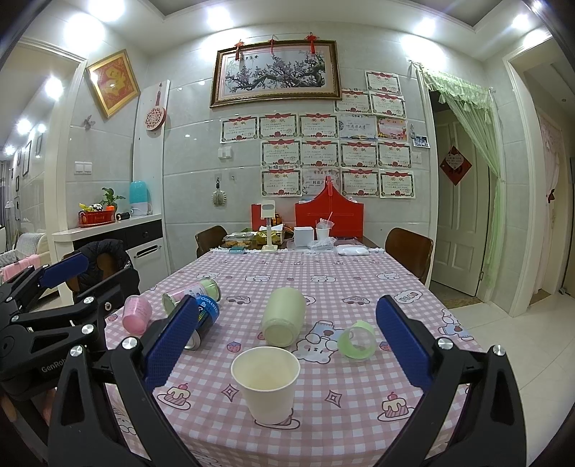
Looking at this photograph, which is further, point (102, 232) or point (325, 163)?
point (325, 163)

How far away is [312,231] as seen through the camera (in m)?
1.093

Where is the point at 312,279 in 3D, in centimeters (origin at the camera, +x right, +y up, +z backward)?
(7.9, -13.7, -67.4)

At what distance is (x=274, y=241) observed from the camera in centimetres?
110.2

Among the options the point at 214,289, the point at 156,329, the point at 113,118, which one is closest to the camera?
the point at 156,329

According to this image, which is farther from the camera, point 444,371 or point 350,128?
point 350,128

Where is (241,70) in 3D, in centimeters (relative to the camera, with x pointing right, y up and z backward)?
(-34.0, 123.6, -131.7)

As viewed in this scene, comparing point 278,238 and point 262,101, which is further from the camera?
point 262,101

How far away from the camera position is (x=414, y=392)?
21.1 centimetres

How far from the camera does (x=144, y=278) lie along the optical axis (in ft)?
4.367

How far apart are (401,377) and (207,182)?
1.579 metres

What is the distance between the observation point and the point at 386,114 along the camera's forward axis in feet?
4.260

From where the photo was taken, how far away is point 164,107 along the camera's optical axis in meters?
1.391

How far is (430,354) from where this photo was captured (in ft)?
0.197

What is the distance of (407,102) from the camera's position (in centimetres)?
125.6

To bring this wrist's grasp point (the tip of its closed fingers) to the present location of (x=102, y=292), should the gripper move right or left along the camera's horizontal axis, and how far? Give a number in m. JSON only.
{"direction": "left", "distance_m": 0.110}

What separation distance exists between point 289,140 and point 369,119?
590 millimetres

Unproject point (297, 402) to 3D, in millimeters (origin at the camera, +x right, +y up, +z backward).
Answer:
(14, -220, -230)

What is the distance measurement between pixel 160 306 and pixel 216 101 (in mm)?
1494

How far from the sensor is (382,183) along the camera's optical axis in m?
1.396

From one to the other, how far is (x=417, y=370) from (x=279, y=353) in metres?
0.196

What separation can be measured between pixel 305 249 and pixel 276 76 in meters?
1.259

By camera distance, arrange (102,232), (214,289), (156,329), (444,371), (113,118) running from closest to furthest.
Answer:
(444,371) → (156,329) → (214,289) → (102,232) → (113,118)

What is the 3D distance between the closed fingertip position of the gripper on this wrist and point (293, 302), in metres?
0.272

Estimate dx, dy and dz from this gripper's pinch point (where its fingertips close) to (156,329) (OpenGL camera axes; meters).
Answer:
(-0.056, -0.004, 0.053)

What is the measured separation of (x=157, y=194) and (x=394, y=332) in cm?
184.8

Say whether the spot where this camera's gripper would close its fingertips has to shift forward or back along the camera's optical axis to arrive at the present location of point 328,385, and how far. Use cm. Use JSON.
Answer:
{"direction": "forward", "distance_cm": 12.9}
